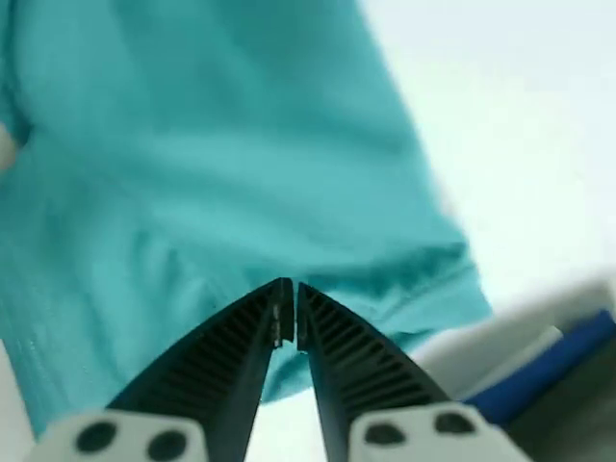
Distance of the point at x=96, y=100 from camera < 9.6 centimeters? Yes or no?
No.
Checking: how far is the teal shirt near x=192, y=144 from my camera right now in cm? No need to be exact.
18 centimeters.
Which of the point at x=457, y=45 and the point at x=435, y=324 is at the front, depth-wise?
The point at x=457, y=45.
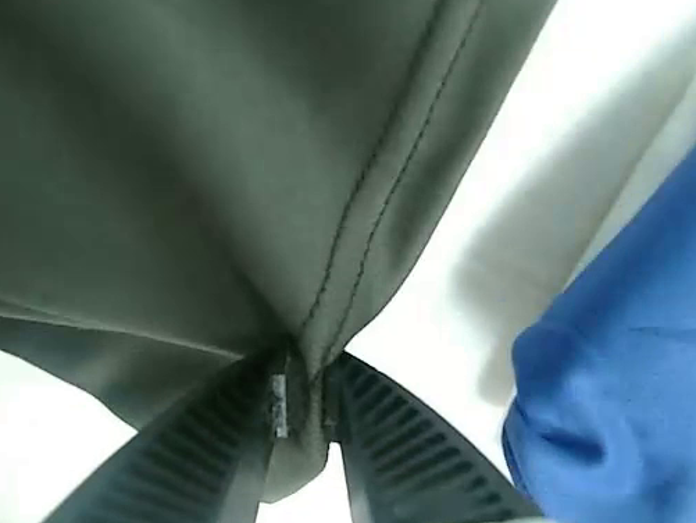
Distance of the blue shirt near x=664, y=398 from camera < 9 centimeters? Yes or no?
No.
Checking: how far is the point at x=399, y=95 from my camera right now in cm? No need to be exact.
15 centimeters.
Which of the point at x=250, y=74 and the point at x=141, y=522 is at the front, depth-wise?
The point at x=141, y=522.
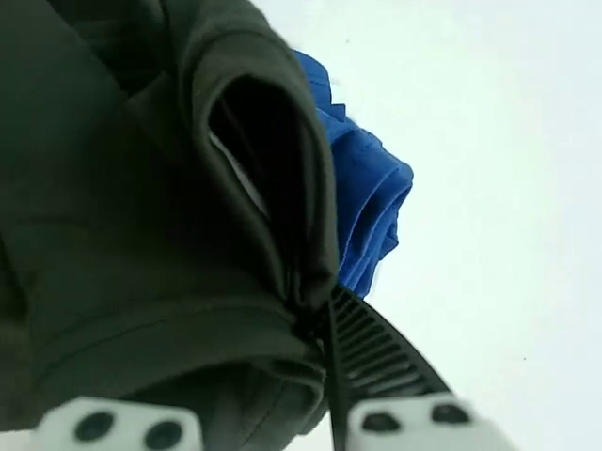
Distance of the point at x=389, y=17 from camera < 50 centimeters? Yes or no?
Yes.
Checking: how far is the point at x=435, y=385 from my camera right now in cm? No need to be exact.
9 centimeters.
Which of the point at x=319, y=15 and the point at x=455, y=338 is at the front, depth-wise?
The point at x=319, y=15.
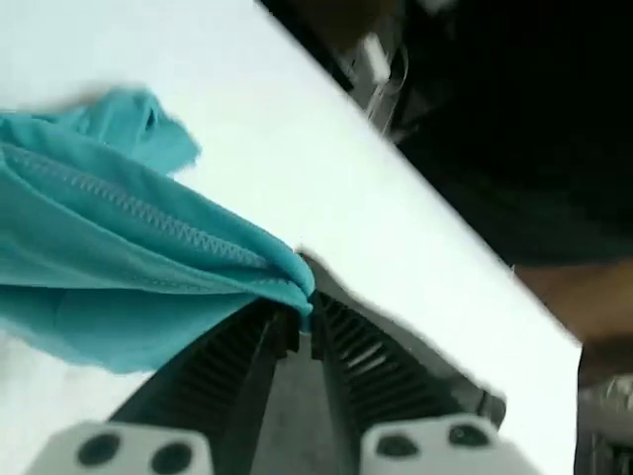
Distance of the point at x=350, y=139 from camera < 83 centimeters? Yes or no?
Yes.
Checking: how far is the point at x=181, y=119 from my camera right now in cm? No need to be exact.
31 centimeters.
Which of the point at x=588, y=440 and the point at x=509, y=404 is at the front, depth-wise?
The point at x=509, y=404.
